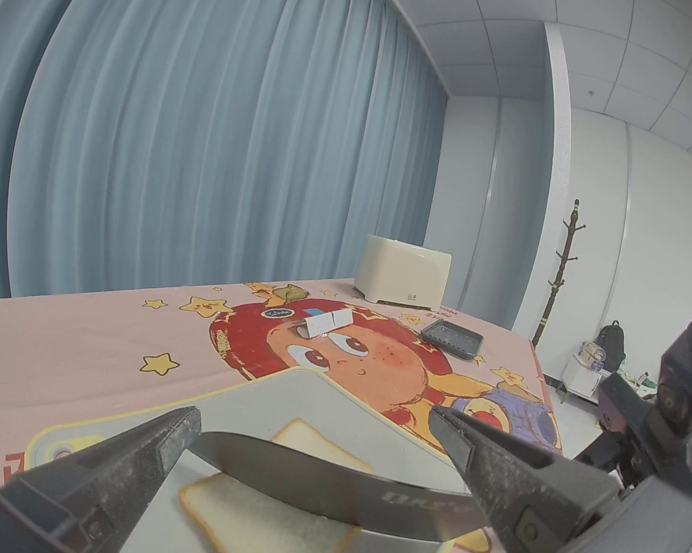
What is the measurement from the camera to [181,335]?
24.3cm

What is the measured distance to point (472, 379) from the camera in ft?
1.05

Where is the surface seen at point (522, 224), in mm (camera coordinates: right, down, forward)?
(1828, -541, 2259)

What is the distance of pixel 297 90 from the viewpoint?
1.02 meters

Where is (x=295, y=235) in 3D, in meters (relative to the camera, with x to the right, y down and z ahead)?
(-0.262, -0.220, 1.275)

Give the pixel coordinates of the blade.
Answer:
[325,492]

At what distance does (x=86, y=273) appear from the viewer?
1.683 feet

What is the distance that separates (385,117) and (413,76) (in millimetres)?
732

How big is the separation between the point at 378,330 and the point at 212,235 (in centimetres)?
78.8

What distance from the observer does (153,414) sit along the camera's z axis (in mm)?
127

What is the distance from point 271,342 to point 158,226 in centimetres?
73.5

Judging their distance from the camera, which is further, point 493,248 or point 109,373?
point 493,248

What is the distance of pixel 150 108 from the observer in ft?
1.80

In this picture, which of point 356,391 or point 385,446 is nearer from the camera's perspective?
point 385,446

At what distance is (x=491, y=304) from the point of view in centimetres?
246.1

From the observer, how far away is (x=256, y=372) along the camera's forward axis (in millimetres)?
224

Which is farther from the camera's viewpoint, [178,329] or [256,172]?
[256,172]

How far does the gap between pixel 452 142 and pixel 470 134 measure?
234mm
